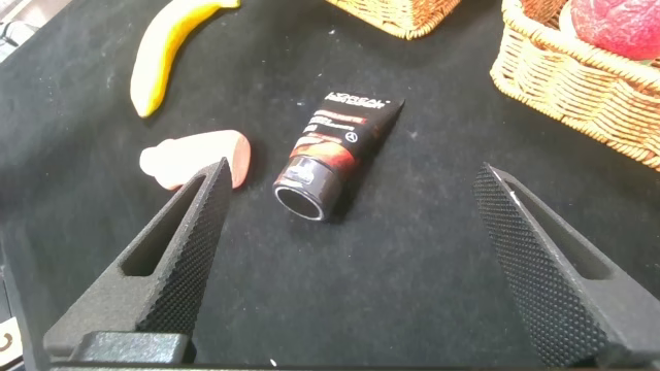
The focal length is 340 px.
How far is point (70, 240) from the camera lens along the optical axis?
0.35 metres

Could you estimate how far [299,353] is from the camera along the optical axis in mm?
240

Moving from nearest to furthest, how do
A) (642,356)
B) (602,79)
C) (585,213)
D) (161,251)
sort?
(642,356), (161,251), (602,79), (585,213)

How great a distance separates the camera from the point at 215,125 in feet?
1.16

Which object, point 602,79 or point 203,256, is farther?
point 602,79

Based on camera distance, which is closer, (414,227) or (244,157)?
(414,227)

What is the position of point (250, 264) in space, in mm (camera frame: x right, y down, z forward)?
(-65, 63, 279)

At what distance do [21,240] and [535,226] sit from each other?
0.50 metres

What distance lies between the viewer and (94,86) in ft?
1.47

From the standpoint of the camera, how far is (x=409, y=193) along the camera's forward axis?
10.22 inches

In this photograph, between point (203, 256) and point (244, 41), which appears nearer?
point (203, 256)

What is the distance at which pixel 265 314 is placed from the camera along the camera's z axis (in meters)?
0.26

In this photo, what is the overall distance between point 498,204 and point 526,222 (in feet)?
0.05

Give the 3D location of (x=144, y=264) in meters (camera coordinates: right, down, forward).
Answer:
(-0.047, 0.019, 0.086)

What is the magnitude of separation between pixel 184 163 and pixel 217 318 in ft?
0.46

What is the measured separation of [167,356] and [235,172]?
0.25 metres

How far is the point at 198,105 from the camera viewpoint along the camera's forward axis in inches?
14.69

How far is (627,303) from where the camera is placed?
0.228 ft

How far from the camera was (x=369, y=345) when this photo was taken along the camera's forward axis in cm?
22.8

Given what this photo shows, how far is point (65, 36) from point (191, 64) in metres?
0.29

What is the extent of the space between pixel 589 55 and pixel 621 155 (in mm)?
81

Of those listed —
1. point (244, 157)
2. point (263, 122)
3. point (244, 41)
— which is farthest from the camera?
point (244, 41)

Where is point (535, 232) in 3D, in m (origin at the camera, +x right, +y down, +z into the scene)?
(0.054, 0.011, 0.086)
